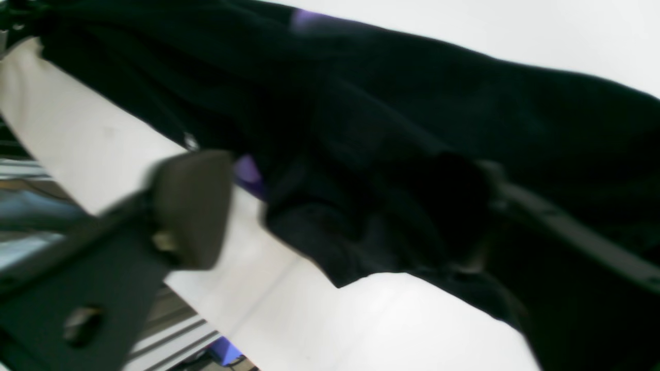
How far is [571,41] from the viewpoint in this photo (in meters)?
0.144

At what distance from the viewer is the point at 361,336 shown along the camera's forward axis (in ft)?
0.622

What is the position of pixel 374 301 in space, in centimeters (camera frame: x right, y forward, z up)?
(2.8, 18.2, -7.5)

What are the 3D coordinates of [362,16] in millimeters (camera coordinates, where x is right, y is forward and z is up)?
(22, 192, 116)

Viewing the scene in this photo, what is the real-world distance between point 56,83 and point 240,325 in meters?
0.395

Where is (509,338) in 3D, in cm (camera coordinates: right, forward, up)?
(9.7, 15.3, -8.3)

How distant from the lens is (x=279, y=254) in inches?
8.51

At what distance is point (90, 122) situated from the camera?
0.326 metres

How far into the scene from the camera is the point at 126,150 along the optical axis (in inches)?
11.68

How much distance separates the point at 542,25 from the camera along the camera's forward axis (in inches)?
5.89

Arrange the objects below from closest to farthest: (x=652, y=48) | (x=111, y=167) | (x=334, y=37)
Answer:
(x=652, y=48)
(x=334, y=37)
(x=111, y=167)

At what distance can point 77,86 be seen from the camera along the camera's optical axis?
34.0cm

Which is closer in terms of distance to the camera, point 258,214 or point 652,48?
point 652,48

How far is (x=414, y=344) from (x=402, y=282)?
43 mm

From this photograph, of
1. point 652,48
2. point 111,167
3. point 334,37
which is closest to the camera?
point 652,48

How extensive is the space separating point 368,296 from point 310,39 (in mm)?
179

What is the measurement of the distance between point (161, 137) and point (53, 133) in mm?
232

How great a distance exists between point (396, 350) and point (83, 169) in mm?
386

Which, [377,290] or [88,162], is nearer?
[377,290]

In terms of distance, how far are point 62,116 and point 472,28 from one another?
46.3 cm

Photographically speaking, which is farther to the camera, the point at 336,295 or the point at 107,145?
the point at 107,145

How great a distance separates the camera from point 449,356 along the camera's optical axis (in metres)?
0.166

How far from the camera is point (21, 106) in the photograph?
0.398 m
